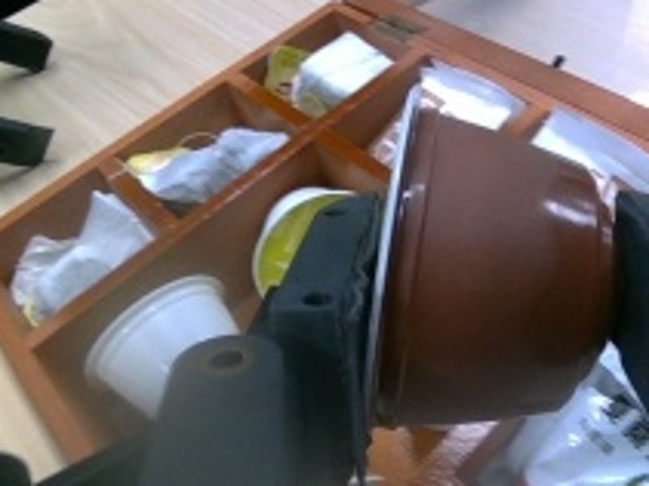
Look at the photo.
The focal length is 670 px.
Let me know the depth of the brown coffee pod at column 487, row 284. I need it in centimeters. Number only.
8.3

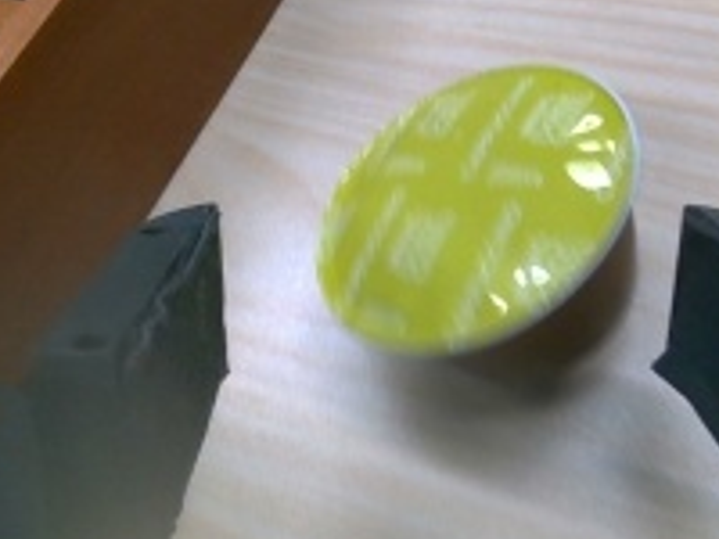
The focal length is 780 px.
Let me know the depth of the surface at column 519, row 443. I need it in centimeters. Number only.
13.5

